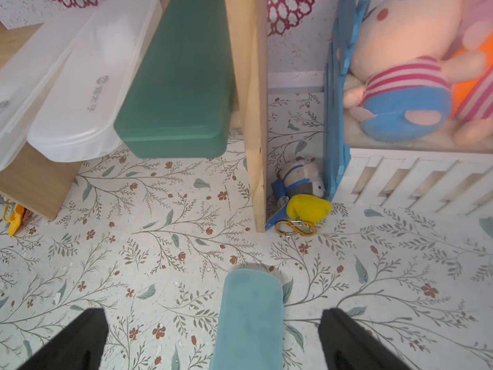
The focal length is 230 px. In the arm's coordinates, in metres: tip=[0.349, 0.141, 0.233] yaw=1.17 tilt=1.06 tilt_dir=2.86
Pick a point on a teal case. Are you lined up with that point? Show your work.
Teal case: pixel (246, 339)
Spot straight below the gripper: (251, 344)
Gap right in the image ≈ -0.005 m
Gap up in the image ≈ 0.005 m
Image right, in the arm's axes = (cos(yaw), sin(yaw)) = (cos(1.17), sin(1.17)) = (0.390, 0.921)
Image up, in the arm's axes = (-sin(yaw), cos(yaw)) = (-0.921, 0.390)
Move = gap right × image right + gap up × image up = -0.005 × (0.390, 0.921) + 0.005 × (-0.921, 0.390) = (-0.007, -0.003) m
Goal = tip + move = (0.349, 0.141) + (-0.007, -0.003) = (0.342, 0.138) m
Distance to move = √((-0.007)² + (-0.003)²) = 0.008 m
Lined up (within 0.02 m)? 0.008 < 0.02, so yes
